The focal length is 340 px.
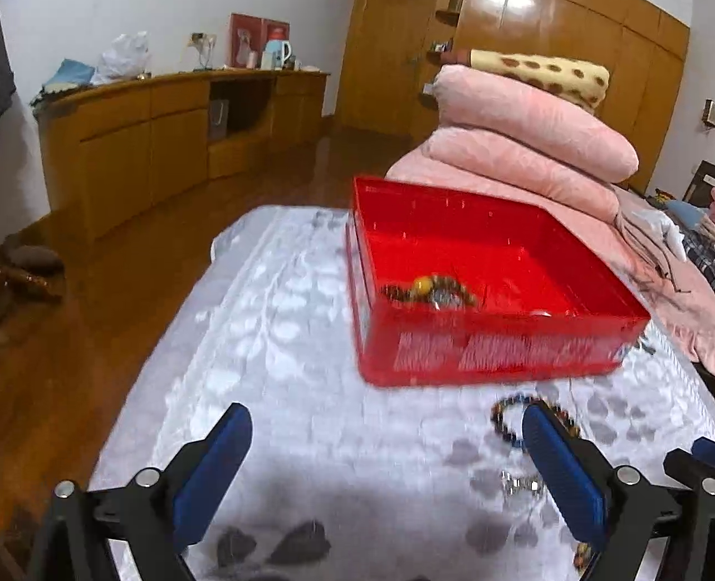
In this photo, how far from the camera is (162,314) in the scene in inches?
36.86

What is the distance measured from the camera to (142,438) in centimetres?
15.7

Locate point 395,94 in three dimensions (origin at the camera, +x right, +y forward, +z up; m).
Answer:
(0.376, 3.335, 2.179)

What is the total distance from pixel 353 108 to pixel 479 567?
413.6 centimetres

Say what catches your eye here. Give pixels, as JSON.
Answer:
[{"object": "brown-and-amber bead bracelet", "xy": [431, 290]}]

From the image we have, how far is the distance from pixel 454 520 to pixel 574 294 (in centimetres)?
28.9

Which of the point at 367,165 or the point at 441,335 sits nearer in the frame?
the point at 441,335

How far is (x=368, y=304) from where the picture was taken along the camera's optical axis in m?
0.200

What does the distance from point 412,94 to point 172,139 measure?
2.806 meters

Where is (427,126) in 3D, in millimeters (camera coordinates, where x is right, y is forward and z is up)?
(733, 3384, 1800)

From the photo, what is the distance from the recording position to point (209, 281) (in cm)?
28.5

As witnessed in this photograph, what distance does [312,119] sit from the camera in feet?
8.200

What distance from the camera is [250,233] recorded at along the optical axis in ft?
1.179

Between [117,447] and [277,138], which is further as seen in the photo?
[277,138]

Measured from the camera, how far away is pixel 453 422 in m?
0.199

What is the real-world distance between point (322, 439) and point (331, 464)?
16 mm

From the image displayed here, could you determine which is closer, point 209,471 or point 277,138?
point 209,471

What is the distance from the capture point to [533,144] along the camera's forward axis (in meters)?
0.807
